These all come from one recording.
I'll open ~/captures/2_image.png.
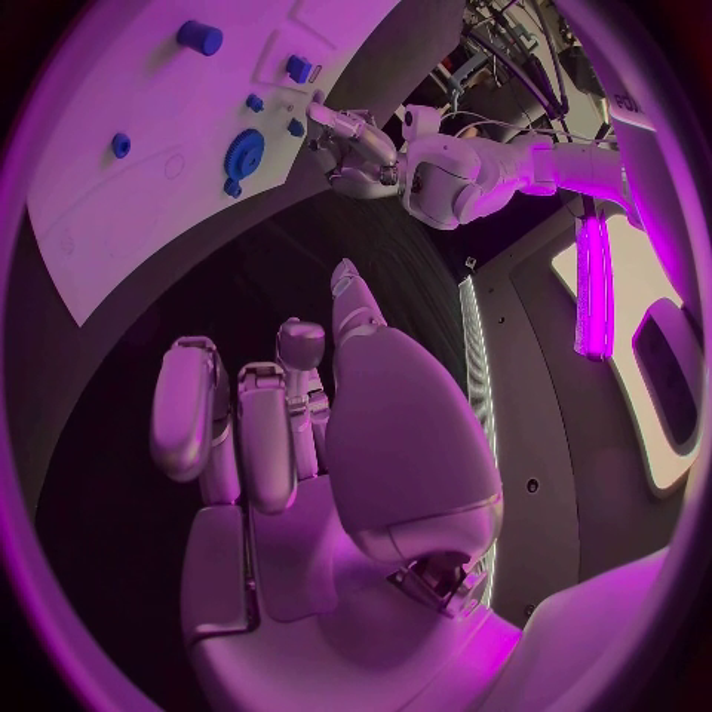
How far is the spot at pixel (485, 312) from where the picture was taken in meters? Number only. 1.93
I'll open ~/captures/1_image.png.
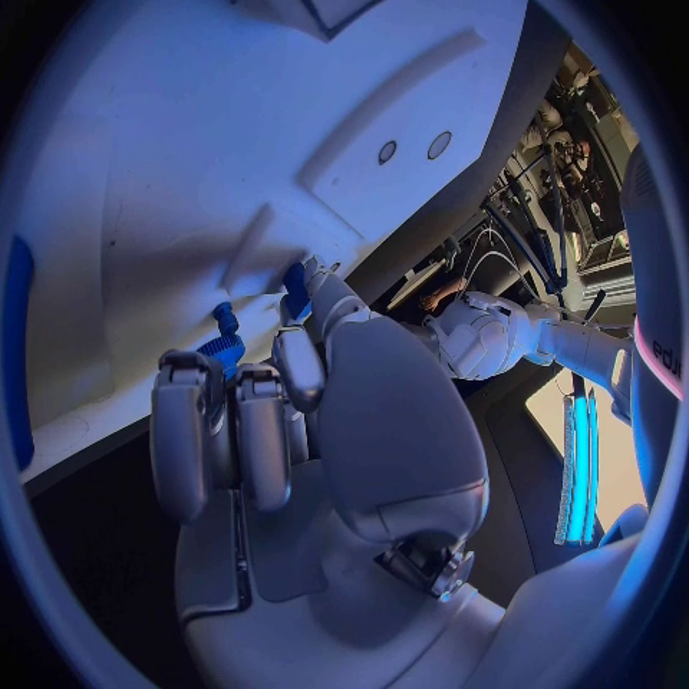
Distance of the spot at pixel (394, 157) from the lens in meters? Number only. 0.09
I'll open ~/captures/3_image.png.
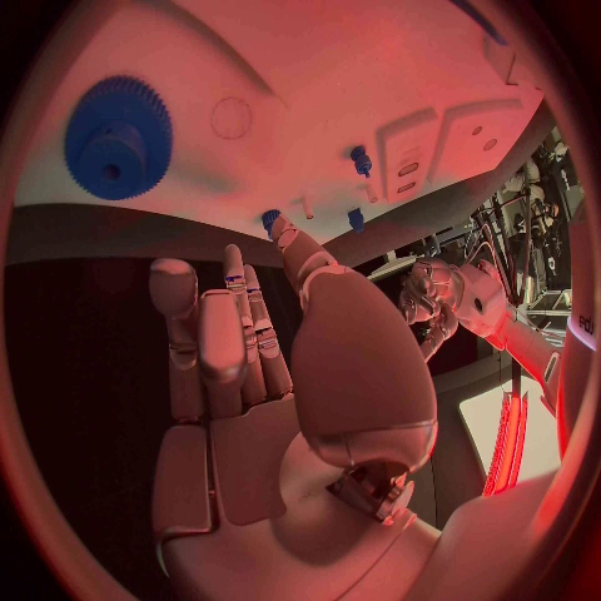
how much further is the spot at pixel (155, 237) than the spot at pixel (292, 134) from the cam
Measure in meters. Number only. 0.04
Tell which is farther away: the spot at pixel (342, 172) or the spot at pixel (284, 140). spot at pixel (342, 172)
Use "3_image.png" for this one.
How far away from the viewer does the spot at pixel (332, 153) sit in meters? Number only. 0.11
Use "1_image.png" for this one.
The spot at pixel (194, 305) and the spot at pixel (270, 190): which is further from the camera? spot at pixel (194, 305)
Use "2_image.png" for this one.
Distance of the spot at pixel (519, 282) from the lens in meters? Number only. 1.73
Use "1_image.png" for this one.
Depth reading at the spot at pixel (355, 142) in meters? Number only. 0.07
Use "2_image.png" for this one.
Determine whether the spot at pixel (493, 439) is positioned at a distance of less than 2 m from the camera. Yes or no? yes
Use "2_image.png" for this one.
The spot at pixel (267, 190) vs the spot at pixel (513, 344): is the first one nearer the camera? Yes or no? yes
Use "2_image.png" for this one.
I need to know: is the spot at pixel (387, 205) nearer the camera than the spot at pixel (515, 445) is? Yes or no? no
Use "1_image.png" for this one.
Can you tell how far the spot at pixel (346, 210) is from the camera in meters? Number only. 0.11
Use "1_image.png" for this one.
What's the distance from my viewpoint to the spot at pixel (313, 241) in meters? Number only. 0.12
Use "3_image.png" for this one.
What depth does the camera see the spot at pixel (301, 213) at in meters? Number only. 0.19
